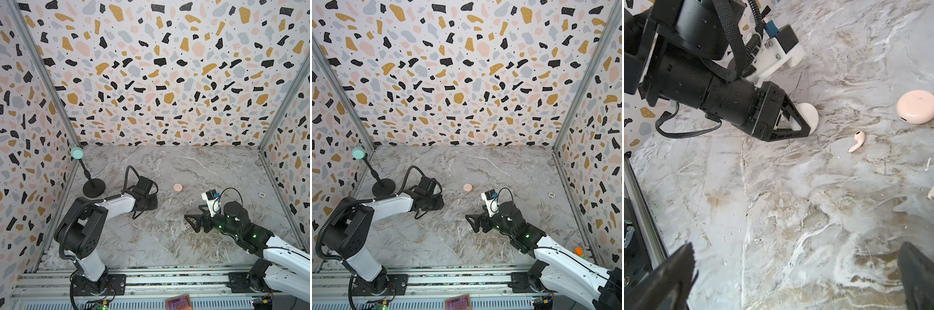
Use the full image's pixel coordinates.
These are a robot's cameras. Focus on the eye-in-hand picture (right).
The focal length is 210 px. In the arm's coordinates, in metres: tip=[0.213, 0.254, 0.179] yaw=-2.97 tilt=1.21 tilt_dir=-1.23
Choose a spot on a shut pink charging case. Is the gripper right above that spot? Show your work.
Shut pink charging case: pixel (917, 106)
Where the gripper would land: (859, 291)
Gap right in the image ~ 0.119 m
Gap up in the image ~ 0.181 m
Image right, in the arm's axes = (cos(yaw), sin(yaw)) = (cos(-2.97), sin(-2.97)) = (-0.985, -0.171)
Image up, in the arm's axes = (-sin(yaw), cos(yaw)) = (0.171, -0.985)
Move = gap right * image right + gap up * image up = 0.119 * (-0.985, -0.171) + 0.181 * (0.171, -0.985) = (-0.086, -0.199) m
Target = tip + move = (0.213, 0.254) + (-0.086, -0.199) = (0.127, 0.055) m
Length of the move = sqrt((-0.086)**2 + (-0.199)**2) = 0.217 m
Lined up (within 0.02 m)? 0.217 >= 0.02, so no
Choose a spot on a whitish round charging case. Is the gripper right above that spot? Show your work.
Whitish round charging case: pixel (807, 115)
Where the gripper would land: (859, 291)
Gap right in the image ~ -0.033 m
Gap up in the image ~ 0.216 m
Image right, in the arm's axes = (cos(yaw), sin(yaw)) = (cos(-2.97), sin(-2.97)) = (-0.985, -0.171)
Image up, in the arm's axes = (-sin(yaw), cos(yaw)) = (0.171, -0.985)
Move = gap right * image right + gap up * image up = -0.033 * (-0.985, -0.171) + 0.216 * (0.171, -0.985) = (0.069, -0.207) m
Target = tip + move = (0.213, 0.254) + (0.069, -0.207) = (0.282, 0.047) m
Length of the move = sqrt(0.069**2 + (-0.207)**2) = 0.218 m
Lined up (within 0.02 m)? 0.218 >= 0.02, so no
